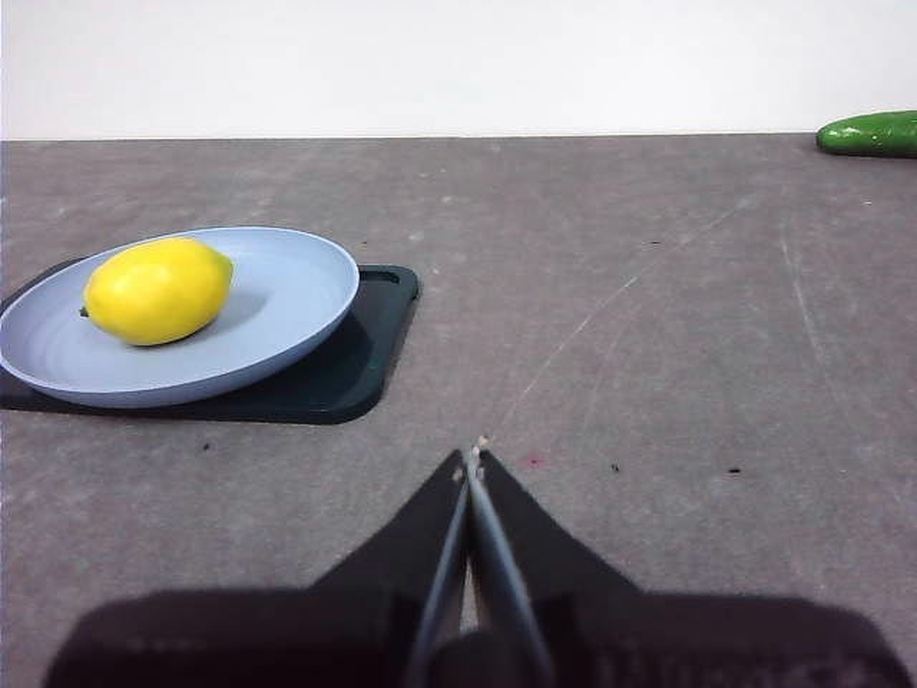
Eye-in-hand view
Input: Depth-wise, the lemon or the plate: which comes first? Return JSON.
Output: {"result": "lemon"}
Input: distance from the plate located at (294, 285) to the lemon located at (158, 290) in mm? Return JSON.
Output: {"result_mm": 94}
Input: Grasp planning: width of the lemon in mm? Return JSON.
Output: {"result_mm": 56}
